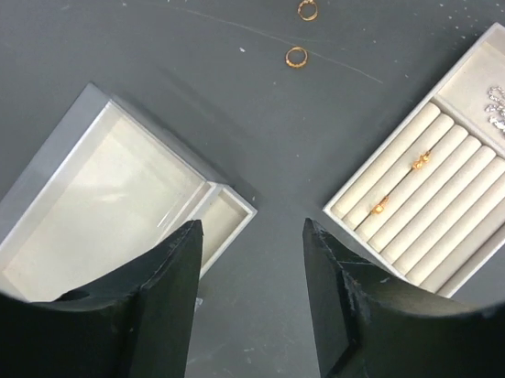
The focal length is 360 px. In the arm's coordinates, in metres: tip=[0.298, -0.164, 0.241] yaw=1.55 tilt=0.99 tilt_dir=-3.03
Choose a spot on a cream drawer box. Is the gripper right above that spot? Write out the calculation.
Cream drawer box: pixel (452, 210)
Where the gripper would land: (294, 224)
Gap right in the image ≈ 0.145 m
Gap up in the image ≈ 0.013 m
Image right, in the arm's axes = (cos(yaw), sin(yaw)) = (cos(1.55), sin(1.55)) = (0.021, 1.000)
Image up, in the arm's axes = (-sin(yaw), cos(yaw)) = (-1.000, 0.021)
Move = gap right · image right + gap up · image up = 0.145 · (0.021, 1.000) + 0.013 · (-1.000, 0.021) = (-0.010, 0.145) m
New position = tip + move = (0.298, -0.164) + (-0.010, 0.145) = (0.288, -0.019) m
Length of the move = √((-0.010)² + 0.145²) = 0.145 m
Lined up (within 0.02 m)? 0.145 ≥ 0.02, so no
